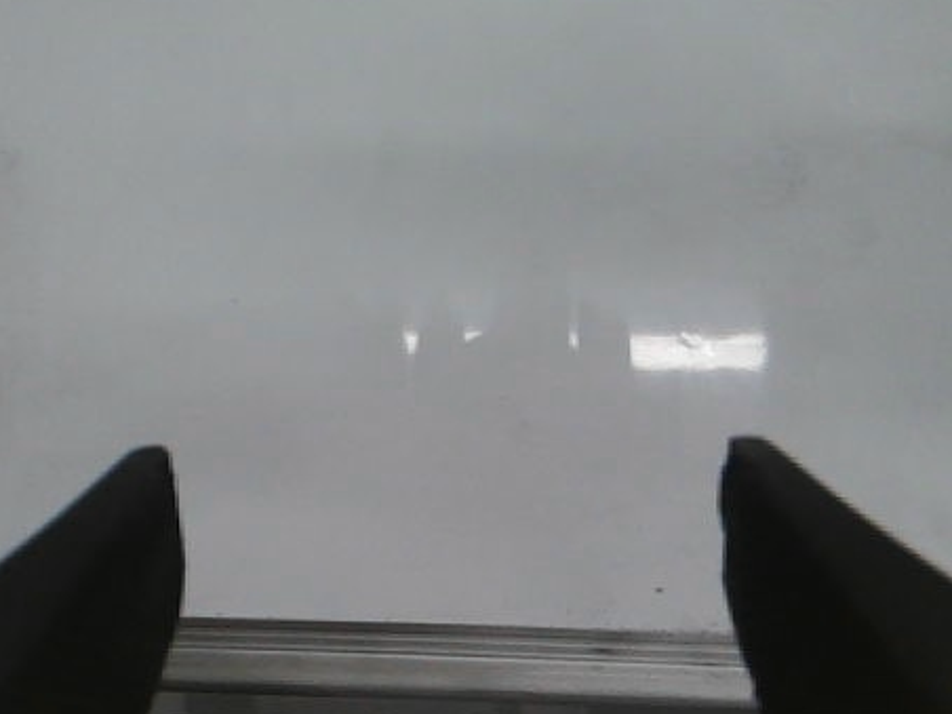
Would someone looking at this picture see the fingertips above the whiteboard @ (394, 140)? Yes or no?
No.
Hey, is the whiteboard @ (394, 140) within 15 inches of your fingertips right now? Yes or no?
Yes.
